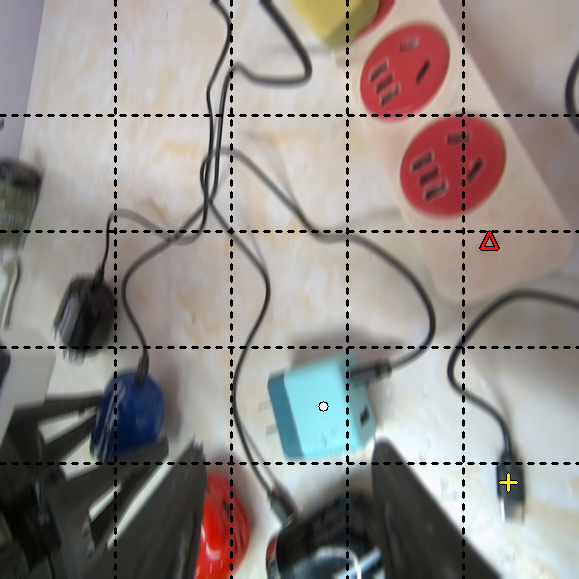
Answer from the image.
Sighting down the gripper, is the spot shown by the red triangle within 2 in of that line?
Nope.

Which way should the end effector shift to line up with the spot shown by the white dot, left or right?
Pretty sure it's right.

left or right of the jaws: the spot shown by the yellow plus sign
The spot shown by the yellow plus sign? right.

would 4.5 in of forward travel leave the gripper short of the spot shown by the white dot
Nope.

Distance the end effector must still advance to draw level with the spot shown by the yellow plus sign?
I'd say 0.9 in.

